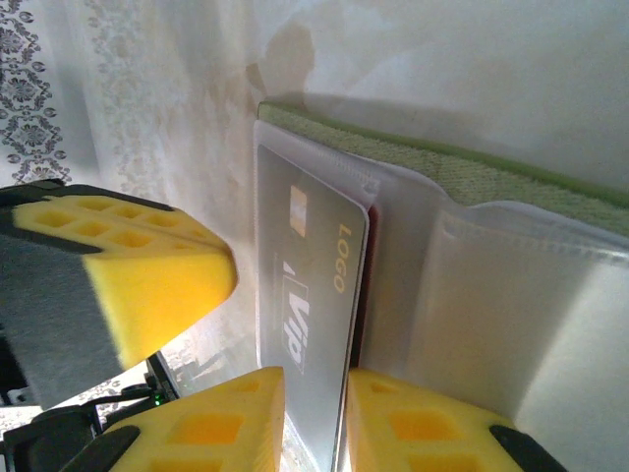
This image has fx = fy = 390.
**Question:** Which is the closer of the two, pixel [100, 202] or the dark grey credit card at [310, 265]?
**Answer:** dark grey credit card at [310, 265]

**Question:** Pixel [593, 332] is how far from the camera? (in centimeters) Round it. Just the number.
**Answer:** 6

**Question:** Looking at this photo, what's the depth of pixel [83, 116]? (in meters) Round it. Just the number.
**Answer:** 0.57

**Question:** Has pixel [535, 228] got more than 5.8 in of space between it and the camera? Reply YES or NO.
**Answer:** NO

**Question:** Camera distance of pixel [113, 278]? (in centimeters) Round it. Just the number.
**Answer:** 10

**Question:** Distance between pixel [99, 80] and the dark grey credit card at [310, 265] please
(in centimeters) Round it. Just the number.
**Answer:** 39

